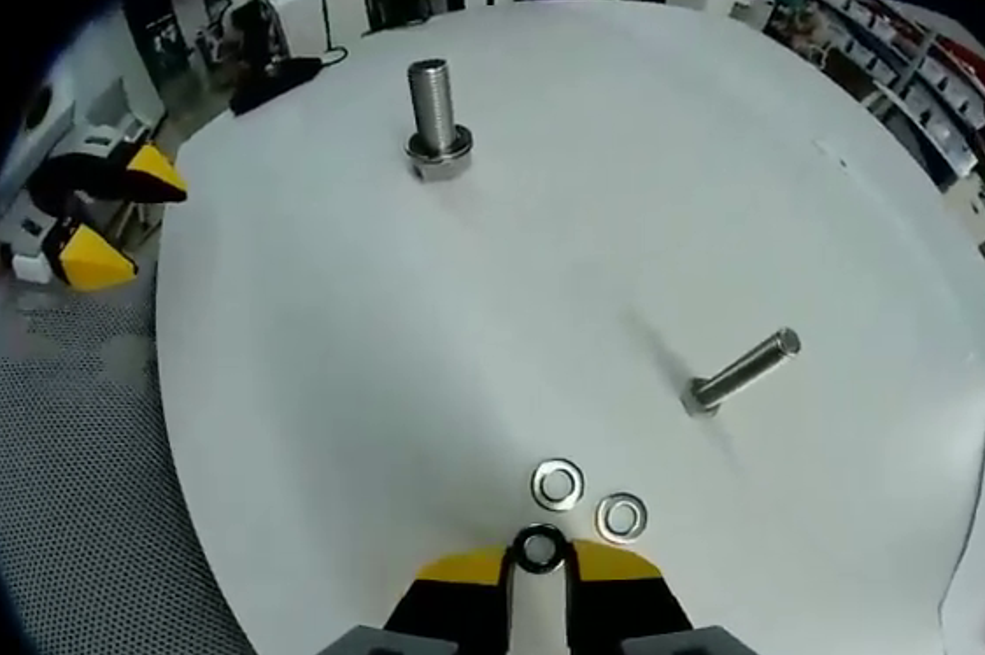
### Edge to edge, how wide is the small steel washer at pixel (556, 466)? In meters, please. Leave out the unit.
0.019

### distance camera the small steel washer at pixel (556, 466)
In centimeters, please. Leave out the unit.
13.4

